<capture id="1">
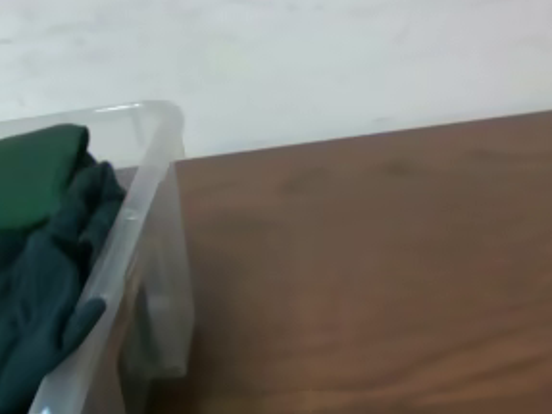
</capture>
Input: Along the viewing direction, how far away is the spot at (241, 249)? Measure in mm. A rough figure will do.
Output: 469
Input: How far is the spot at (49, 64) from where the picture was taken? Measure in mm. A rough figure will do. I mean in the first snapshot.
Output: 588
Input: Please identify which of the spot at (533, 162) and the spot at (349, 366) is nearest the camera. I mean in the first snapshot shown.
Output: spot at (349, 366)
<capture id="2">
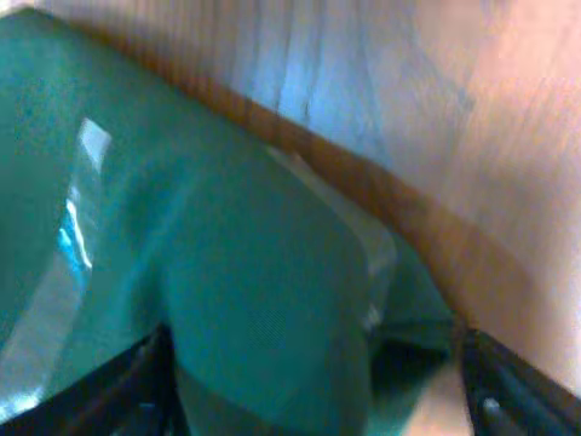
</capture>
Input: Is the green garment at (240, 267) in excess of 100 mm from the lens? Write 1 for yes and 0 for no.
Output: 0
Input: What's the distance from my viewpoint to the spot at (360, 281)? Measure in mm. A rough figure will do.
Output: 79
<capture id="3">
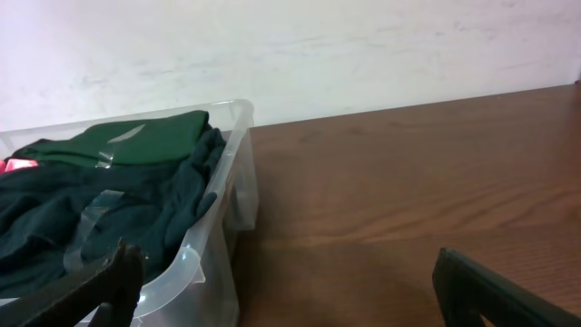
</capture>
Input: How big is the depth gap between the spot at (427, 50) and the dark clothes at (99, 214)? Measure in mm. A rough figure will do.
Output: 354
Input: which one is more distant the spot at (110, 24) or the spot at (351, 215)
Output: spot at (110, 24)
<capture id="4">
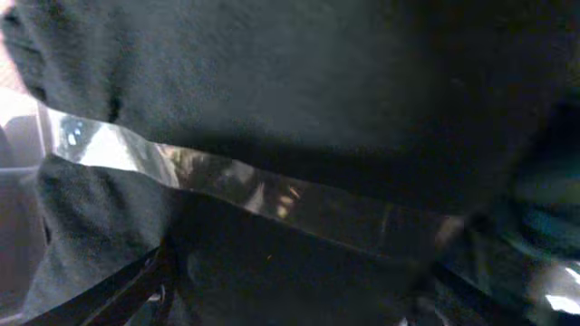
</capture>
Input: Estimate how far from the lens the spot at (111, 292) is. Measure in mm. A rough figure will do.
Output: 64
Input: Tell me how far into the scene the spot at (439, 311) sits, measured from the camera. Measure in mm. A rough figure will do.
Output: 71
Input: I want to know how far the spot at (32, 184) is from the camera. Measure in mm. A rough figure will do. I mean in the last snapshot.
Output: 224
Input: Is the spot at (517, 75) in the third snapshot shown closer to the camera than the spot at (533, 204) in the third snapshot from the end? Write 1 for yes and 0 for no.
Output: 0
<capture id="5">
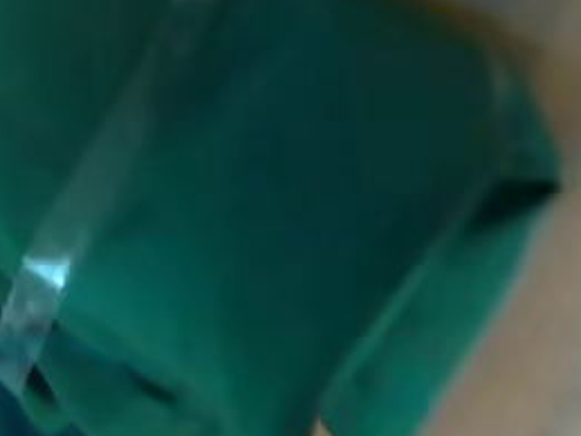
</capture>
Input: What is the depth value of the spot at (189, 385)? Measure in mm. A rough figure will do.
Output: 167
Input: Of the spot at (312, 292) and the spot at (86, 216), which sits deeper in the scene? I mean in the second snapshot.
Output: spot at (86, 216)
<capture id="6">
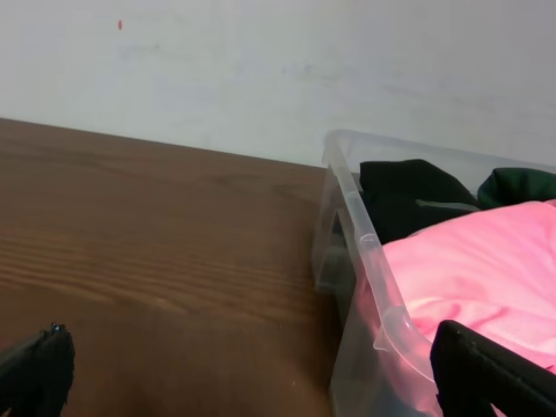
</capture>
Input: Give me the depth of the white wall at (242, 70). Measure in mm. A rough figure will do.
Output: 557
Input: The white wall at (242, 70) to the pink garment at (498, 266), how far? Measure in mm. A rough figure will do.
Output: 443
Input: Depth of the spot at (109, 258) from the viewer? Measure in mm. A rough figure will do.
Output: 349
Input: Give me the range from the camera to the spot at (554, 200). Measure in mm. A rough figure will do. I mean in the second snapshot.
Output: 80
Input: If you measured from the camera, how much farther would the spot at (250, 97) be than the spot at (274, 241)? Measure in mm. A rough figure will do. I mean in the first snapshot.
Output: 138
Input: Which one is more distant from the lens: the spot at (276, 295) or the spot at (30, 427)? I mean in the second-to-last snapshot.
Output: spot at (30, 427)
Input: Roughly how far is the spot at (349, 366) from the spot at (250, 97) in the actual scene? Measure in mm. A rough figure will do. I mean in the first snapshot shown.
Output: 334
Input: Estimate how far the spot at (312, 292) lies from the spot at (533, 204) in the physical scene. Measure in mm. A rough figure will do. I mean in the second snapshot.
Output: 52
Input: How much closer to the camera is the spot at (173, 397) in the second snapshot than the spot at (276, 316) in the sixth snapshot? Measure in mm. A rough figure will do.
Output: 247
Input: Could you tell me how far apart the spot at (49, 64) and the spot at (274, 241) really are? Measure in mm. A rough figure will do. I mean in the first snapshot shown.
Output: 291
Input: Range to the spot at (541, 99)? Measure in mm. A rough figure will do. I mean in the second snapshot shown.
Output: 77
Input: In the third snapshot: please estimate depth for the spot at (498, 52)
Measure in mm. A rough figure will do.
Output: 559
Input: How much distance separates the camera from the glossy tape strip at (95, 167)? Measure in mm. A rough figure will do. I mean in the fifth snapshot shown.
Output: 173
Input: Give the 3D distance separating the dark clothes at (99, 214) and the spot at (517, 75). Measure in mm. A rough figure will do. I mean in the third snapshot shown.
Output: 728
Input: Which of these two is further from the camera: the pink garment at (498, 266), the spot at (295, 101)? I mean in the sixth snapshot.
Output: spot at (295, 101)
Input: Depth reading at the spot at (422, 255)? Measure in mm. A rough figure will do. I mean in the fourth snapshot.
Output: 82
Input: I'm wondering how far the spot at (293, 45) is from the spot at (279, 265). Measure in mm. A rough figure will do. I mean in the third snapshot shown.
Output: 410
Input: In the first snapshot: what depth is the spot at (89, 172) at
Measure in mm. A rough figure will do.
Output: 250
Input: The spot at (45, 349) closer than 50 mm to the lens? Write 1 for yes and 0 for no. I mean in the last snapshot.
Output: 0
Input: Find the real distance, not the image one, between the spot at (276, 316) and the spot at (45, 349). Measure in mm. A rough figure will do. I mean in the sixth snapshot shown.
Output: 264
